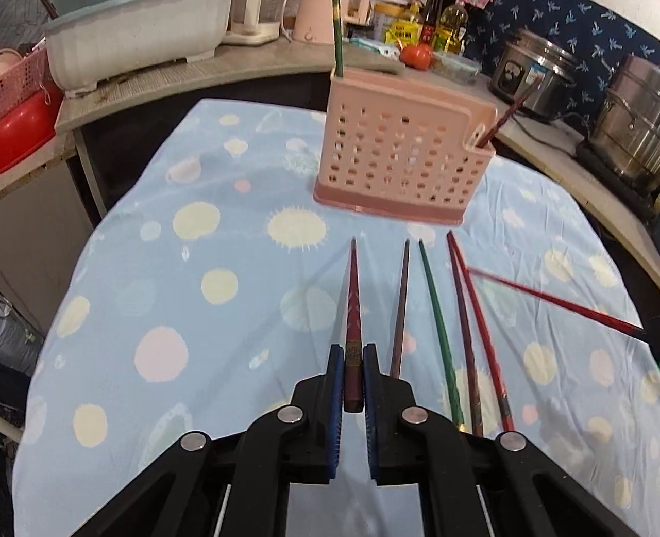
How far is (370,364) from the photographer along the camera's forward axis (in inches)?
4.14

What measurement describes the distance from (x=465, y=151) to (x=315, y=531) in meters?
0.357

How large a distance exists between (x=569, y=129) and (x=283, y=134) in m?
1.068

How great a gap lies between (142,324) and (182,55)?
57.4 cm

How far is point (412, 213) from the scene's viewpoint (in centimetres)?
36.2

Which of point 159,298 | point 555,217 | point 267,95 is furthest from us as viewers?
point 267,95

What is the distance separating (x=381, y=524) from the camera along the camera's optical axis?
160 millimetres

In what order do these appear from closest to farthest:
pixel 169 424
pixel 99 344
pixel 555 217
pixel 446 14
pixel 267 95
pixel 169 424 → pixel 99 344 → pixel 555 217 → pixel 267 95 → pixel 446 14

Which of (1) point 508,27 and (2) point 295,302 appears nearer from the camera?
(2) point 295,302

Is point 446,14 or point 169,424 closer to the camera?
point 169,424

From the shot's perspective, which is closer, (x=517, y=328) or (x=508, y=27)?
(x=517, y=328)

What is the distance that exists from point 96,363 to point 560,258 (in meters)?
0.541

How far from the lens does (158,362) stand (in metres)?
0.216

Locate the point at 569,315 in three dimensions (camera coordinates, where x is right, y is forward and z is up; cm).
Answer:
(28.3, 29.6, -5.7)

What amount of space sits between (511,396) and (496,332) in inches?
2.67

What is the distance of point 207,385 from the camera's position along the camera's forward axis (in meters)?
0.213

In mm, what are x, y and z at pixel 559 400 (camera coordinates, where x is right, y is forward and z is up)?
(222, 231, -130)

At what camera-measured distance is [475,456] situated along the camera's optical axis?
6.1 cm

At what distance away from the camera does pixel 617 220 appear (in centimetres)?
46.0

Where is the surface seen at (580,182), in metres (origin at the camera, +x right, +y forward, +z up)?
(0.548, 0.520, 0.193)

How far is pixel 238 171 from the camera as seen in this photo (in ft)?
1.231

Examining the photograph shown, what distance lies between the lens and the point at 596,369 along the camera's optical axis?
0.832 feet

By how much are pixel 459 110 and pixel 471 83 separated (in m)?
0.840
